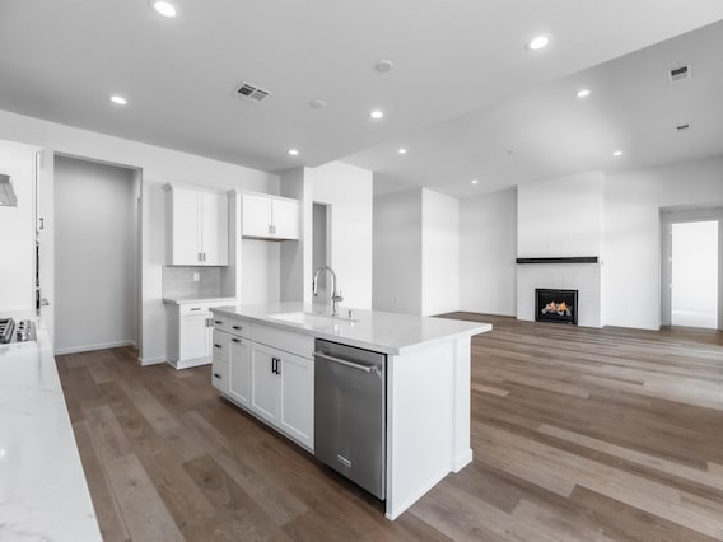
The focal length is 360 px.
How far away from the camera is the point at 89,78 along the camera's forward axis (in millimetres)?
2981

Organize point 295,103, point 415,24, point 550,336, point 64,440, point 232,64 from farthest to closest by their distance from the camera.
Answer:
point 550,336 > point 295,103 > point 232,64 > point 415,24 > point 64,440

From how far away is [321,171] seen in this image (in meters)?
5.97

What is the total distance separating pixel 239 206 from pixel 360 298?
2725mm

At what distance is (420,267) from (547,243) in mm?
2789

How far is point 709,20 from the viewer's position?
220 cm

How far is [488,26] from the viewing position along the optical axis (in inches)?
90.1

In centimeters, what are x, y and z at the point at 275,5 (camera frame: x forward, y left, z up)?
(217, 52, 161)

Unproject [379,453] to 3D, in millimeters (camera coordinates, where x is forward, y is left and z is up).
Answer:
(1776, -93, -913)

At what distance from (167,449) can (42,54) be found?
2.99m

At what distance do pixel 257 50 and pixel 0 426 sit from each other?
105 inches

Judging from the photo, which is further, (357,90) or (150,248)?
(150,248)

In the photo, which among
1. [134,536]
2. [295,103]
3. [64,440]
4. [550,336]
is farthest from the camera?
[550,336]

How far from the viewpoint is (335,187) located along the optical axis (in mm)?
6205

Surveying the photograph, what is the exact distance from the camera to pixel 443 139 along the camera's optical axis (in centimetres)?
529

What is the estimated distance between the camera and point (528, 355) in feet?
15.6

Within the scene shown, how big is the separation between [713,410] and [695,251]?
545 cm

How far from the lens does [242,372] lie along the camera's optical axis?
2.91 m

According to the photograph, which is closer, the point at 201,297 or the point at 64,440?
the point at 64,440

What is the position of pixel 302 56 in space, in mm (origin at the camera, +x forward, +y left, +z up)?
(2686, 444, 1616)

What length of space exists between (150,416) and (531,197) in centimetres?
787

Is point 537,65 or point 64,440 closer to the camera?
point 64,440

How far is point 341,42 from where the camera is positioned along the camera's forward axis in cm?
251
